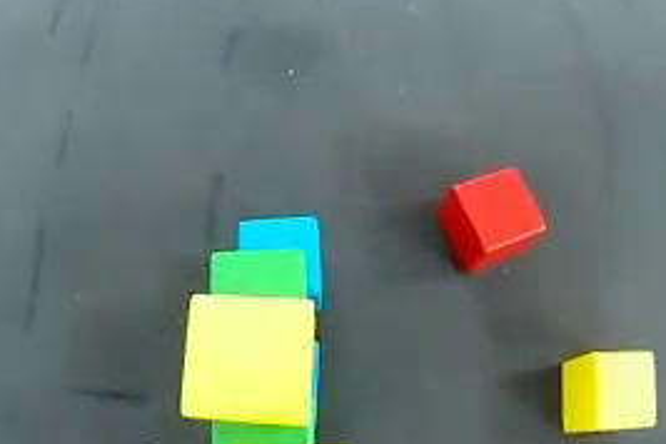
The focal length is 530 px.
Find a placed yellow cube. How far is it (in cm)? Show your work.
Pixel: (248, 362)
Opposite edges: (186, 355), (313, 364)
Size in the image = sqrt((313 - 186)^2 + (364 - 355)^2) = 127 px
True size ≈ 3.0 cm
Distance from the camera = focal length * true size / size in the image = 530 * 3.0 / 127 = 12.5 cm
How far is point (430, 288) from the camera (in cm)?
21.6
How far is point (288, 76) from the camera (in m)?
0.247
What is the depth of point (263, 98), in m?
0.245
